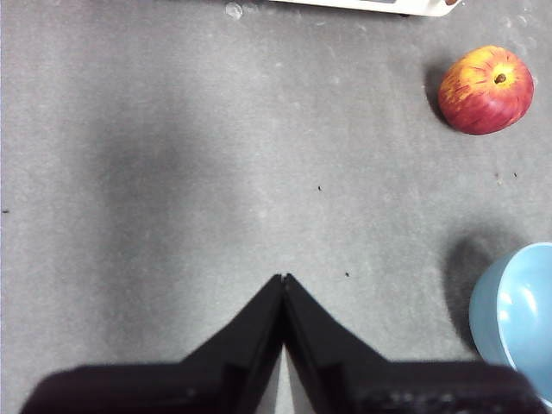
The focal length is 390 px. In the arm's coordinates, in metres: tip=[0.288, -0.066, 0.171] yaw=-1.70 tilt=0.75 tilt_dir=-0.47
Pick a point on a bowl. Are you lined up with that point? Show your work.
Bowl: at (517, 314)
Where the gripper would land if lowered straight down: (216, 326)
Gap right in the picture ~ 0.259 m
Gap up in the picture ~ 0.011 m
Picture right, in the arm's axes = (cos(yaw), sin(yaw)) = (cos(-1.70), sin(-1.70)) = (-0.129, -0.992)
Picture up, in the arm's axes = (-sin(yaw), cos(yaw)) = (0.992, -0.129)
Move = gap right * picture right + gap up * picture up = 0.259 * (-0.129, -0.992) + 0.011 * (0.992, -0.129) = (-0.022, -0.258) m
New position = tip + move = (0.288, -0.066) + (-0.022, -0.258) = (0.266, -0.324) m
Distance to move = sqrt((-0.022)**2 + (-0.258)**2) = 0.259 m
Lined up (within 0.02 m)? 0.259 >= 0.02, so no
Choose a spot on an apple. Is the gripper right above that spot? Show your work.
Apple: at (485, 90)
Where the gripper would land if lowered straight down: (216, 326)
Gap right in the picture ~ 0.209 m
Gap up in the picture ~ 0.191 m
Picture right, in the arm's axes = (cos(yaw), sin(yaw)) = (cos(-1.70), sin(-1.70)) = (-0.129, -0.992)
Picture up, in the arm's axes = (-sin(yaw), cos(yaw)) = (0.992, -0.129)
Move = gap right * picture right + gap up * picture up = 0.209 * (-0.129, -0.992) + 0.191 * (0.992, -0.129) = (0.163, -0.232) m
New position = tip + move = (0.288, -0.066) + (0.163, -0.232) = (0.451, -0.298) m
Distance to move = sqrt(0.163**2 + (-0.232)**2) = 0.284 m
Lined up (within 0.02 m)? 0.284 >= 0.02, so no
